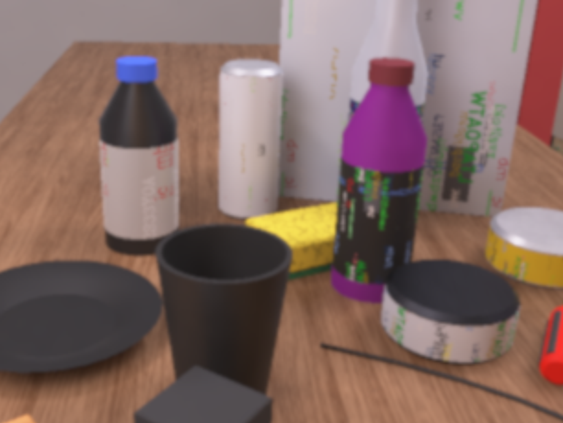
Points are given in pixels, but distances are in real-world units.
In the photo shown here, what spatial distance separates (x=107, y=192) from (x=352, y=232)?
0.194 meters

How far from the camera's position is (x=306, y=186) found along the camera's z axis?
2.295ft

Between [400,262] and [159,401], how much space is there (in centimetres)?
23.4

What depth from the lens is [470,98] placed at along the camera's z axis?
64.5 centimetres

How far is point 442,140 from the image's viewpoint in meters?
0.663

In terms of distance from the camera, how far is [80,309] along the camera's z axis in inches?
19.21

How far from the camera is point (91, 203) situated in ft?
2.203

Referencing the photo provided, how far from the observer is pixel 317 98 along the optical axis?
0.666 meters

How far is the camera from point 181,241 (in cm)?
40.1

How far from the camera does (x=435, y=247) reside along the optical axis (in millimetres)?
616

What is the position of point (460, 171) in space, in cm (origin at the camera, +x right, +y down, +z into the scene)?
(16.2, -3.6, 67.1)

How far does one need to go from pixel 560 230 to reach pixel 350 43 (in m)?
0.234

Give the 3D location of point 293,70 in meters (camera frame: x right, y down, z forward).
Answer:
(0.011, -0.127, 0.660)
